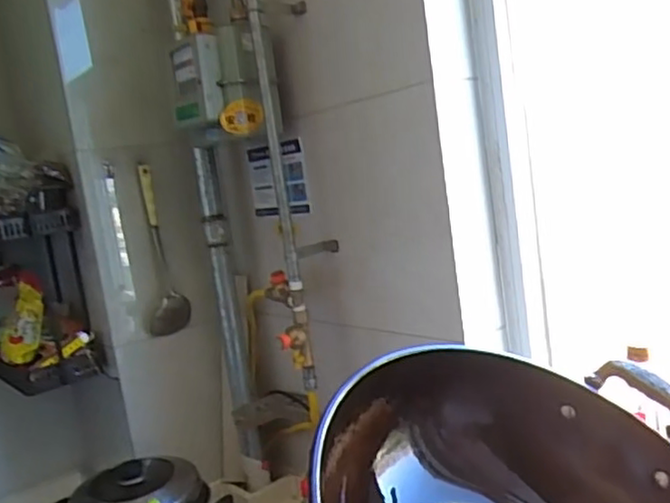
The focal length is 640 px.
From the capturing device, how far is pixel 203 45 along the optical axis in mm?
1111

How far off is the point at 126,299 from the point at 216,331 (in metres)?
0.83

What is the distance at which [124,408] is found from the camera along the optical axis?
4.268 ft

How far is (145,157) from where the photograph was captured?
135.0cm

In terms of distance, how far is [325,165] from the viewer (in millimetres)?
1182

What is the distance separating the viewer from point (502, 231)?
1.03 m

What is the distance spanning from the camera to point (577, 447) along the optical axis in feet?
1.80

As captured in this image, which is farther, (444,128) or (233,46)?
(233,46)

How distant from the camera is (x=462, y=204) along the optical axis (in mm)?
995

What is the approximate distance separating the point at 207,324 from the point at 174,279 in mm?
146

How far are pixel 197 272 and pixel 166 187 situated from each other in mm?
195

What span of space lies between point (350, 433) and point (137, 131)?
1.05 meters

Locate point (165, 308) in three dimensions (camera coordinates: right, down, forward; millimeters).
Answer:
(-360, 122, 1352)

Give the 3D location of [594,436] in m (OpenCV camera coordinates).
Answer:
(0.224, 0.160, 0.550)

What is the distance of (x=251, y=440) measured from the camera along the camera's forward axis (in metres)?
1.38

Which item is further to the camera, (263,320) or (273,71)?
(263,320)

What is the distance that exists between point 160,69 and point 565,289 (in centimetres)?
93.3

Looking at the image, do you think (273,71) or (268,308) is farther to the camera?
(268,308)

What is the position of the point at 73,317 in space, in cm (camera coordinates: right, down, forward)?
(-57.8, 14.7, 141.1)

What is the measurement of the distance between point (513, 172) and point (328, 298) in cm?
39.4

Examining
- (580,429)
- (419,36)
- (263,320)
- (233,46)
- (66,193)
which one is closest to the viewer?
(580,429)

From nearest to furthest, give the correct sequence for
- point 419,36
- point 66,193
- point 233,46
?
point 419,36 < point 233,46 < point 66,193

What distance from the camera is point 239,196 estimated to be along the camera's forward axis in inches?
56.88
